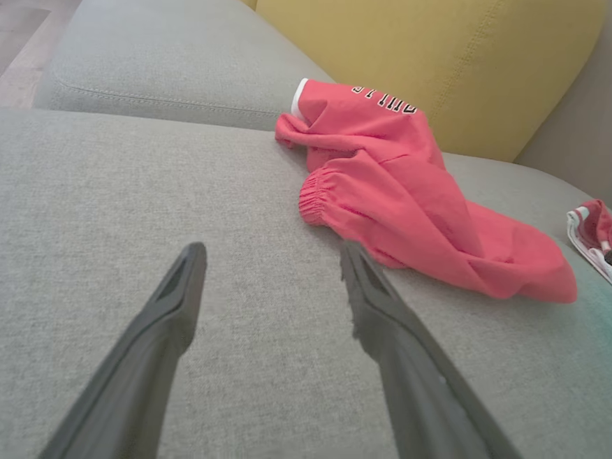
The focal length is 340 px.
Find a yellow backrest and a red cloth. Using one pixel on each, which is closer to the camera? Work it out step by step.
Yellow backrest: at (458, 31), depth ≈ 52.9 cm
Red cloth: at (381, 192), depth ≈ 22.1 cm
Depths: 22.1 < 52.9
Answer: red cloth
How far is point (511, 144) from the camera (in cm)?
67.1
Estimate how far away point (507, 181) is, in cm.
44.9
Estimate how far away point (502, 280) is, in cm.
20.7
